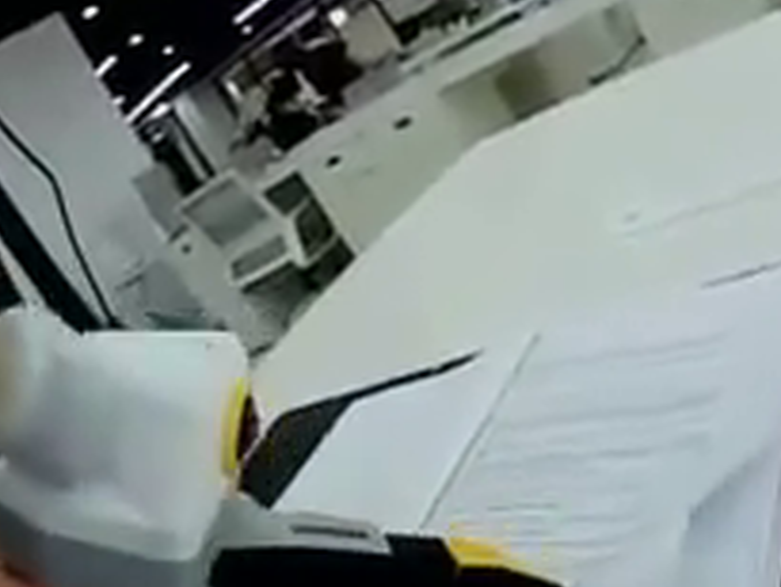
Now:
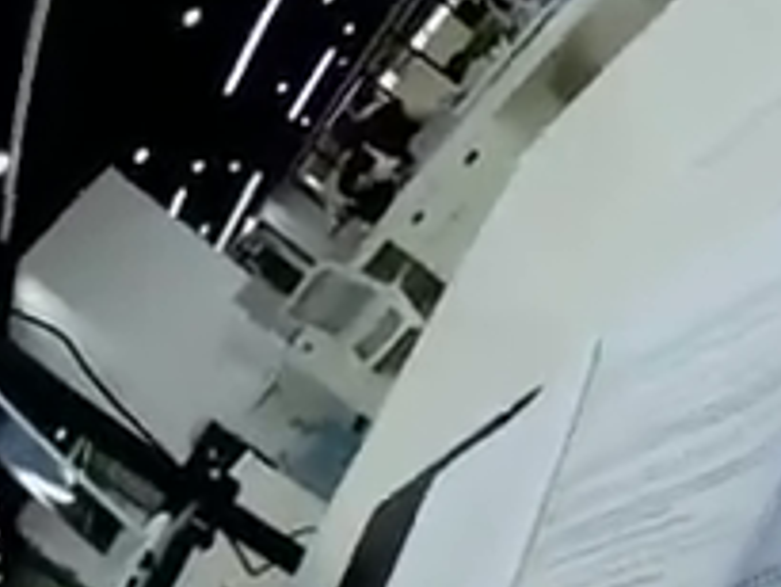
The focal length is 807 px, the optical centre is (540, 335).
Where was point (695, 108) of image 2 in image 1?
[650, 176]
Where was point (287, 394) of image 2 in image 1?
[151, 286]
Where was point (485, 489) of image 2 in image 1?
[411, 423]
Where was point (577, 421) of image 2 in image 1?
[508, 388]
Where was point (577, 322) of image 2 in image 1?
[511, 316]
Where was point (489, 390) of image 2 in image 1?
[417, 347]
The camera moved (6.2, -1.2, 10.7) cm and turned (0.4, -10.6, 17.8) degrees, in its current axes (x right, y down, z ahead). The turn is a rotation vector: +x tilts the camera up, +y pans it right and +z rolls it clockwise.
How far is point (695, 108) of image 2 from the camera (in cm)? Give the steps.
In image 1: (650, 176)
Lens distortion: too large to triangulate
Depth by eye ≈ 56.4 cm
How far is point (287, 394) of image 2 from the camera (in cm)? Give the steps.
In image 1: (151, 286)
Lens distortion: too large to triangulate
Depth by eye ≈ 427.9 cm
